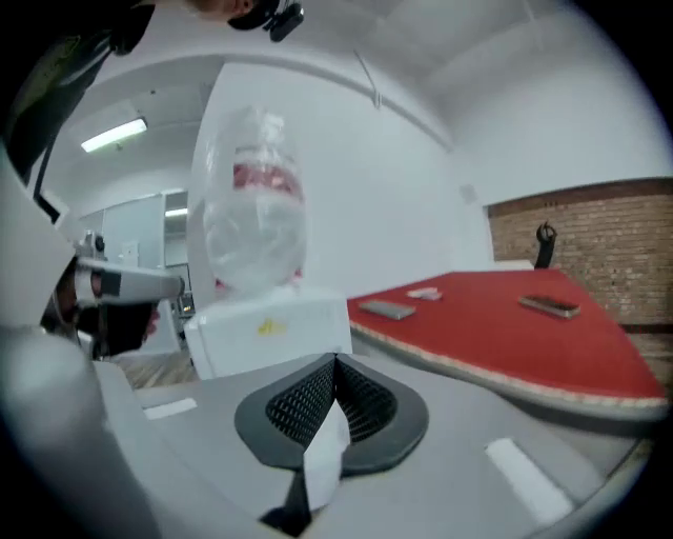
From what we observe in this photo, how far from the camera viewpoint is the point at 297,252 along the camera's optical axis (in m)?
0.327

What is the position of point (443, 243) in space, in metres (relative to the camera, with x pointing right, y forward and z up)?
(0.836, 1.111, 0.214)

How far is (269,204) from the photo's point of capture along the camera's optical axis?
0.911 ft

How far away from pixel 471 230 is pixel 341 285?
1750mm

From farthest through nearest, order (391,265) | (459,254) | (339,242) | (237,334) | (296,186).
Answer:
(459,254) → (391,265) → (339,242) → (296,186) → (237,334)

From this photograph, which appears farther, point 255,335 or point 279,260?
point 279,260

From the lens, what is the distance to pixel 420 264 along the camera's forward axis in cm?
95.3

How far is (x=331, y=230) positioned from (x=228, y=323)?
0.536m

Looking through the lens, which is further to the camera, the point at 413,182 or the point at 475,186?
the point at 475,186

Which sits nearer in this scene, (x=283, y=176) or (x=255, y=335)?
(x=255, y=335)

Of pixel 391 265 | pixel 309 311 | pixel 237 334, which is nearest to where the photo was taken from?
pixel 237 334

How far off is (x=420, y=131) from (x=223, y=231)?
5.646ft

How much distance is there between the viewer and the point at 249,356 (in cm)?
22.2

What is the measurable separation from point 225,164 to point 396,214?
83.7 cm

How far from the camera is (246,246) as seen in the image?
0.271 metres

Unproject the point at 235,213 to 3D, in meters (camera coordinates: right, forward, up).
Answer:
(-0.193, 0.260, 0.109)

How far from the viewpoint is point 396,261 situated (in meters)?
0.846

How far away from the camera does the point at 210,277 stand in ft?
1.465

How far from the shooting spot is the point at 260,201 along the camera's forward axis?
267mm

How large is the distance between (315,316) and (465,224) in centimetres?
187.2

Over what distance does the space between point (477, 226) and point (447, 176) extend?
662 mm

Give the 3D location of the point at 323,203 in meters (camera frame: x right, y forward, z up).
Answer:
(-0.060, 0.641, 0.284)

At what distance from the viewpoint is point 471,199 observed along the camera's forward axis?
1.369m
